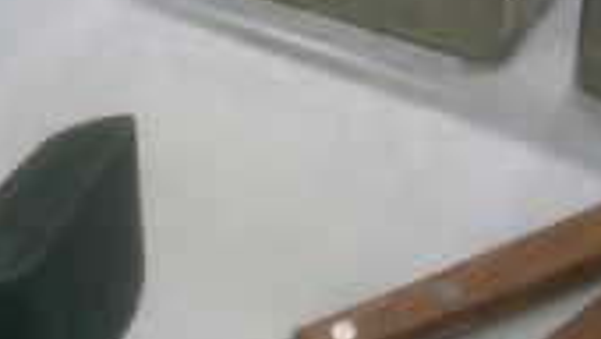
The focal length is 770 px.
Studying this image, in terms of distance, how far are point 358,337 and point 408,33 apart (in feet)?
0.392

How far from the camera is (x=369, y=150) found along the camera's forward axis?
0.777 ft

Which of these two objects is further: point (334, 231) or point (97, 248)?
point (334, 231)

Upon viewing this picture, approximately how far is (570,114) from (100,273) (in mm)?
183

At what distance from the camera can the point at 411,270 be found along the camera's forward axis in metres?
0.205

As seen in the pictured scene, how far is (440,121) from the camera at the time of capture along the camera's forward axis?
9.44 inches

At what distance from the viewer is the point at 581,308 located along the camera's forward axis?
0.189 m

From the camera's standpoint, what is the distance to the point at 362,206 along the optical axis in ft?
0.729

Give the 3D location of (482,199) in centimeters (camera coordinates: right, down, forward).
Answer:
(5.1, 0.8, 21.6)

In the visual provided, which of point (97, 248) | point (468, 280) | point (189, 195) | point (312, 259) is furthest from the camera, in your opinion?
point (189, 195)

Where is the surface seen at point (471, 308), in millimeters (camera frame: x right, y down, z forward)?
(40, 33, 183)

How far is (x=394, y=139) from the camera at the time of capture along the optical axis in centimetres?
23.8

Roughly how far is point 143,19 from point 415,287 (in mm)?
173

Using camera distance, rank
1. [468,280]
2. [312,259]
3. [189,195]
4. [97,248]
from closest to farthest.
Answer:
[97,248]
[468,280]
[312,259]
[189,195]

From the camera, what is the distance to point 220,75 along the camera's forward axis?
10.71 inches

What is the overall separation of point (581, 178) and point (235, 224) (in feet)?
0.326

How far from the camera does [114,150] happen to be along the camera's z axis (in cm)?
9.0

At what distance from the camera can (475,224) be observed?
21.1 cm

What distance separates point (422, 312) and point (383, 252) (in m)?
0.032

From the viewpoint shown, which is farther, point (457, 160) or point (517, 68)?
point (517, 68)

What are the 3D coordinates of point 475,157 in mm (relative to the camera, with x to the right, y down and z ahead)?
(52, -4, 228)

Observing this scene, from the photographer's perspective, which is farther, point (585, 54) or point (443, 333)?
point (585, 54)

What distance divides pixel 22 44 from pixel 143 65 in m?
0.058
